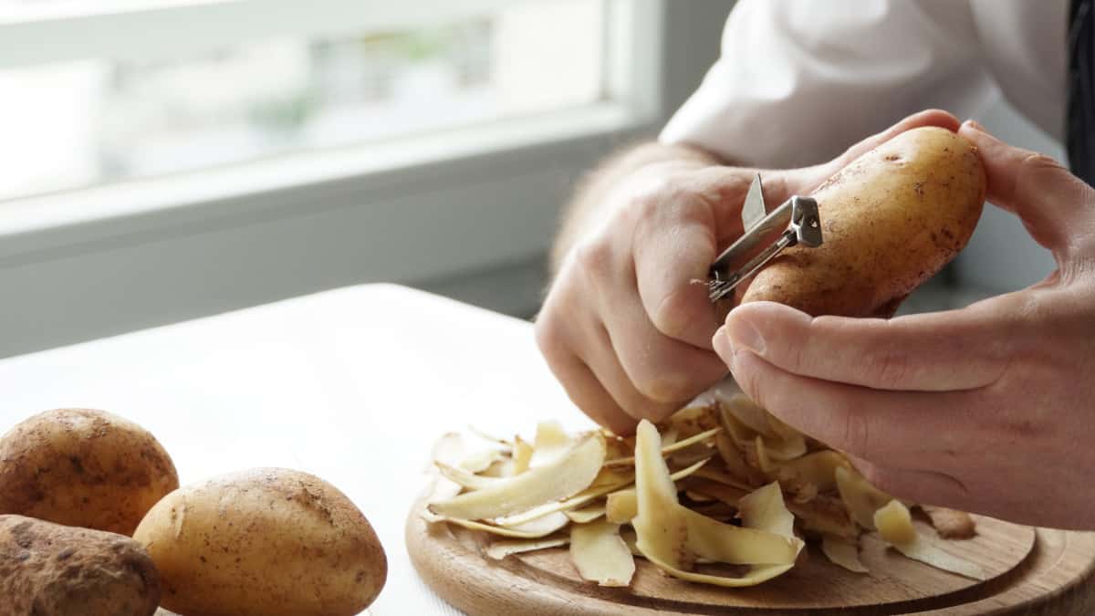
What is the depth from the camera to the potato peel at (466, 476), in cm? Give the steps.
Edge pixels: (433, 463), (500, 480)
True span parallel to the image plane ≈ 2.8 cm
Span in the image = √((500 − 433)² + (480 − 463)²) = 69 px
Focal length ≈ 2670 px
Distance from the camera = focal length × true span / span in the image = 2670 × 2.8 / 69 = 108.3 cm
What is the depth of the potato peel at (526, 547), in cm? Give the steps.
Edge pixels: (485, 553), (568, 539)
True span parallel to the image plane ≈ 3.2 cm
Span in the image = √((568 − 485)² + (553 − 539)²) = 84 px
Distance from the camera = focal length × true span / span in the image = 2670 × 3.2 / 84 = 101.7 cm
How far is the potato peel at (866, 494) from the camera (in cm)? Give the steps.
Edge pixels: (836, 468), (885, 505)
True span parallel to the image plane ≈ 2.5 cm
Span in the image = √((885 − 836)² + (505 − 468)²) = 61 px
Distance from the camera = focal length × true span / span in the image = 2670 × 2.5 / 61 = 109.4 cm
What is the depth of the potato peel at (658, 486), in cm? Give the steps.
Edge pixels: (646, 421), (665, 570)
True span parallel to the image plane ≈ 5.7 cm
Span in the image = √((665 − 646)² + (570 − 421)²) = 150 px
Distance from the camera = focal length × true span / span in the image = 2670 × 5.7 / 150 = 101.5 cm
